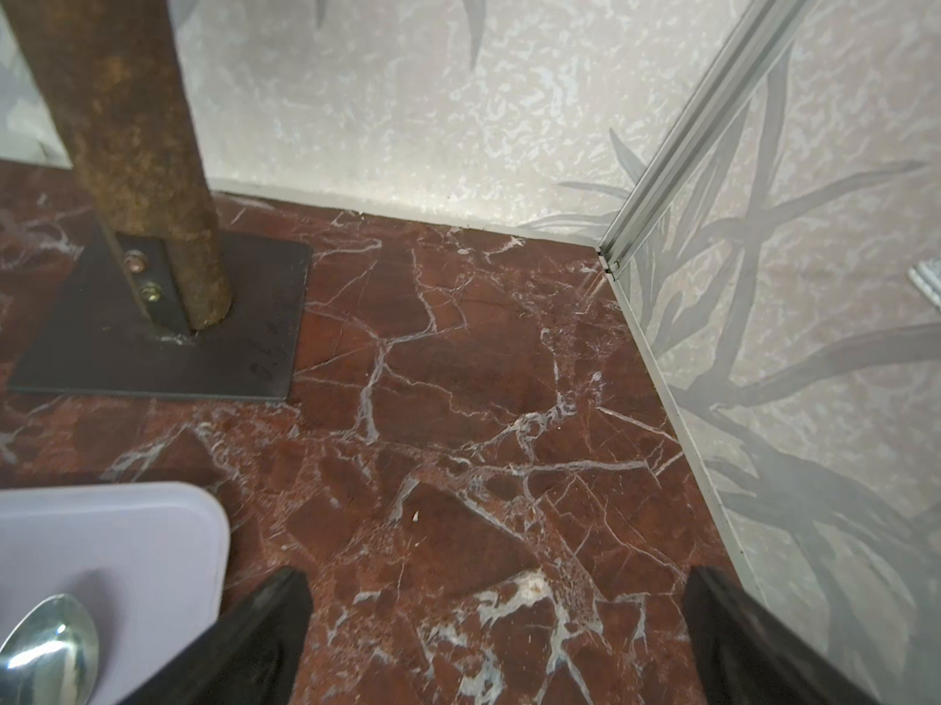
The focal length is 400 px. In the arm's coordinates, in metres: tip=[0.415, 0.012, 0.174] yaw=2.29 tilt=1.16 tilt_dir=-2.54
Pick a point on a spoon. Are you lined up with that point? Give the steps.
Spoon: at (45, 664)
Where the gripper would land if it went straight down: (418, 647)
Gap right in the image ≈ -0.162 m
Gap up in the image ≈ -0.012 m
Image right, in the arm's axes = (cos(yaw), sin(yaw)) = (cos(2.29), sin(2.29)) = (-0.659, 0.752)
Image up, in the arm's axes = (-sin(yaw), cos(yaw)) = (-0.752, -0.659)
Move = gap right · image right + gap up · image up = -0.162 · (-0.659, 0.752) + (-0.012) · (-0.752, -0.659) = (0.116, -0.114) m
New position = tip + move = (0.415, 0.012) + (0.116, -0.114) = (0.531, -0.102) m
Length of the move = √(0.116² + (-0.114)²) = 0.163 m
Lined up (within 0.02 m)? 0.163 ≥ 0.02, so no
